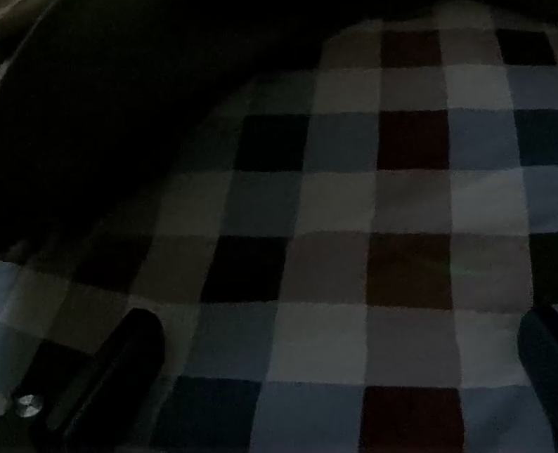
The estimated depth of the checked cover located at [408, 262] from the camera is 11.7 centimetres.
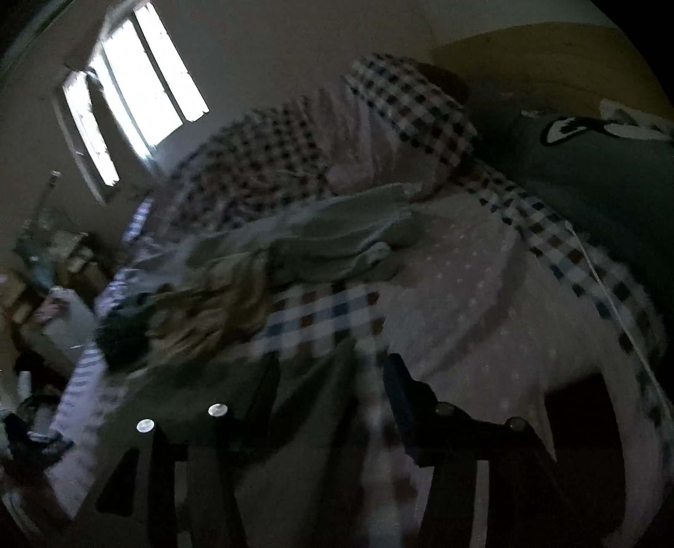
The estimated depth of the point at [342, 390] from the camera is 24.7 centimetres.
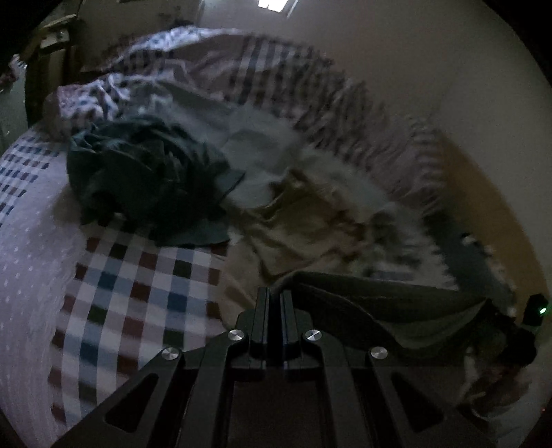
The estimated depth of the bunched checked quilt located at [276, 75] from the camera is 51.6 centimetres.
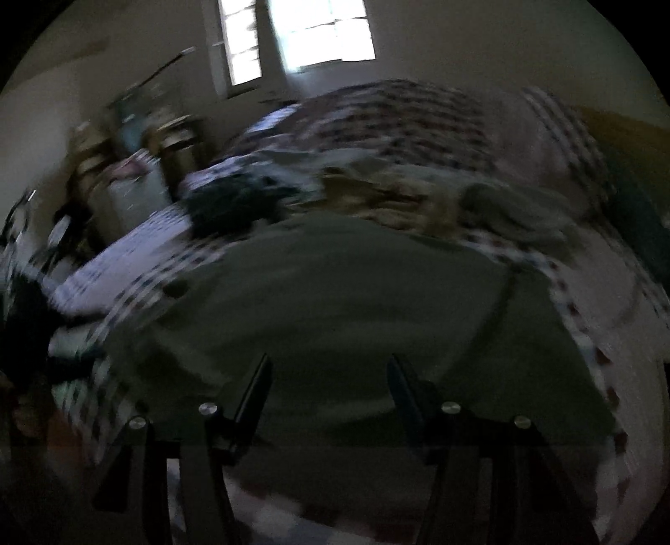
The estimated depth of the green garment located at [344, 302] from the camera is 22.3 centimetres.
